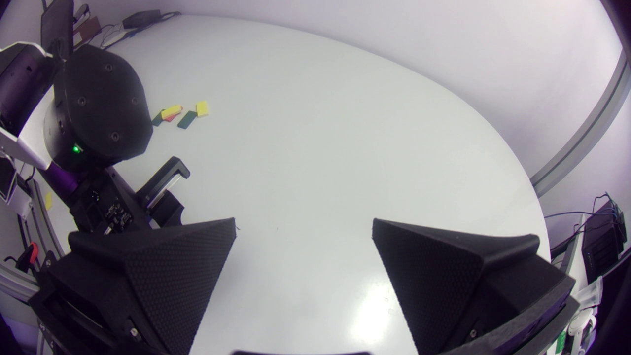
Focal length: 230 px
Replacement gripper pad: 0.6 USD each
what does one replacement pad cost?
0.6 USD
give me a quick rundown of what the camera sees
A big, mostly empty white surface with a curved edge fills the view, with two black gripper fingers at the bottom. A black robot arm with a green light is on the left, next to a few small coloured pieces. Some cables and equipment sit around the edges.
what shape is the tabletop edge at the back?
It's a smooth rounded curve.
Please tell me the depth of the dark green brick located at (187, 120) as seen from the camera. (Unit: cm)
37.2
I'd like the distance from the camera to point (144, 52). (Unit: cm)
54.3
So is point (238, 115) further from the camera than 20 cm, would you say? True or false?
true
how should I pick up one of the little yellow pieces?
Come in slowly from above, clear of the neighbouring pieces and the other arm, and close gently on its opposite sides.
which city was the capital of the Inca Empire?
Cusco
